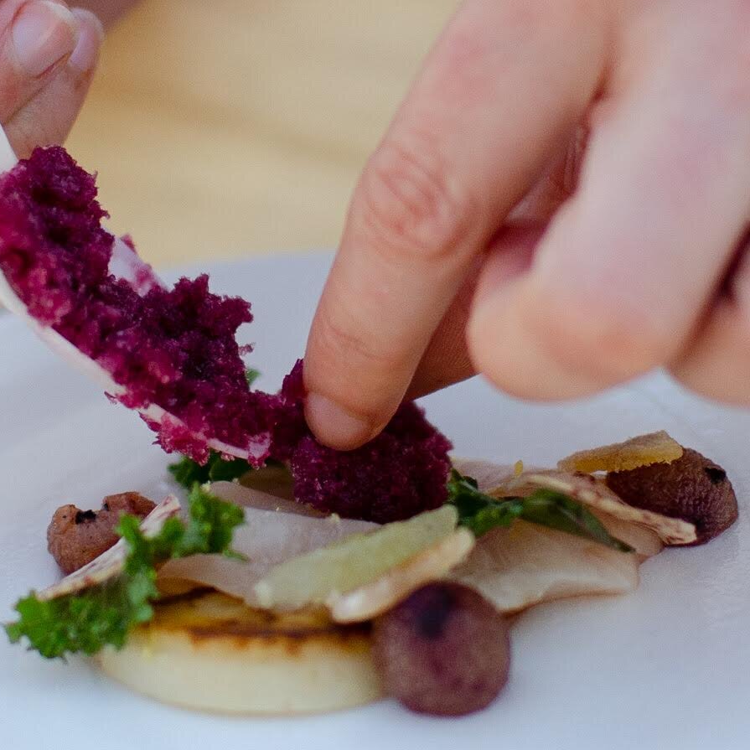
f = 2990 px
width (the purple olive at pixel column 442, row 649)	0.02 metres
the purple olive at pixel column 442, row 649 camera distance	0.42 metres
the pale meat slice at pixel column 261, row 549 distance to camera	0.46 metres
